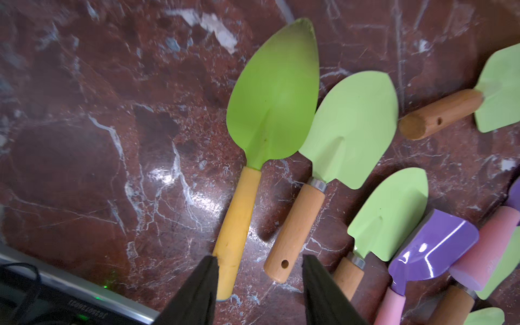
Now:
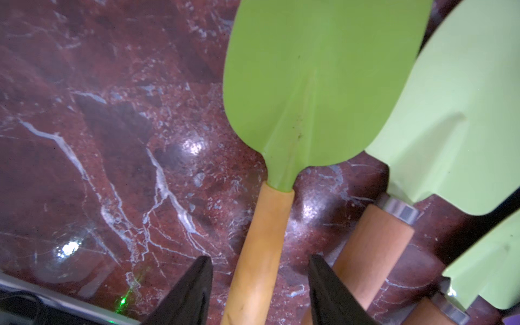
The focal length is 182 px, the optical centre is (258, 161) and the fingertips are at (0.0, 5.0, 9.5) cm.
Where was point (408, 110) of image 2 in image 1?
[318, 132]
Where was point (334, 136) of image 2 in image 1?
[283, 142]
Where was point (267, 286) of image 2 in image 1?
[243, 229]
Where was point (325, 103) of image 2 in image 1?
[278, 124]
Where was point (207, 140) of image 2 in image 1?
[211, 139]
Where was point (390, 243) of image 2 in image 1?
[313, 201]
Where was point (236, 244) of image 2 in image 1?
[221, 214]
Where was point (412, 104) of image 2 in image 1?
[319, 129]
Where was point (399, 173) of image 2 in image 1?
[317, 165]
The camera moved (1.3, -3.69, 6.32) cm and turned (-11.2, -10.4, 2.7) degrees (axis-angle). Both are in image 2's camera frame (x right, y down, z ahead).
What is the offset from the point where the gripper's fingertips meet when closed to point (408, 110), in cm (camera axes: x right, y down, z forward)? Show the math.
Same point in image 1: (318, 132)
Lens distortion: small
With the camera's turn undone = (318, 132) rotated by (11.2, 10.4, -2.7) degrees = (360, 85)
Parallax in x = 360 - 408 = -48 px
Pixels from centre = 360 - 258 = 102 px
Depth = (focal length * move right - pixels from centre * move ahead) / parallax = (182 * 1.3 - 102 * 6.32) / (-48) = (236.6 - 644.64) / (-48) = -408.04 / (-48) = 8.5 cm
Right of the camera ≈ 7.0 cm
Down from the camera ≈ -2.2 cm
From the fingertips = (right, down, depth) - fingertips = (7.0, -2.2, 8.5) - (0.0, 5.0, 9.5) = (7.0, -7.2, -1.0) cm
Between the fingers? no
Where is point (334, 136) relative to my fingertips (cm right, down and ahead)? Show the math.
Same point in image 1: (283, 142)
Lens distortion: small
With the camera's turn undone = (283, 142) rotated by (11.2, 10.4, -2.7) degrees = (318, 101)
Parallax in y = 101 - 136 = -35 px
Pixels from centre = 101 - 161 = -60 px
Depth = (focal length * move down - pixels from centre * move ahead) / parallax = (182 * (-3.69) - (-60) * 6.32) / (-35) = (-671.58 - (-379.2)) / (-35) = -292.38 / (-35) = 8.4 cm
Right of the camera = (x - centre x) * depth / focal length = (334 - 258) * 8.4 / 182 = 3.5 cm
Down from the camera = (y - centre y) * depth / focal length = (136 - 161) * 8.4 / 182 = -1.2 cm
From the fingertips = (right, down, depth) - fingertips = (3.5, -1.2, 8.4) - (0.0, 5.0, 9.5) = (3.5, -6.2, -1.1) cm
Between the fingers? no
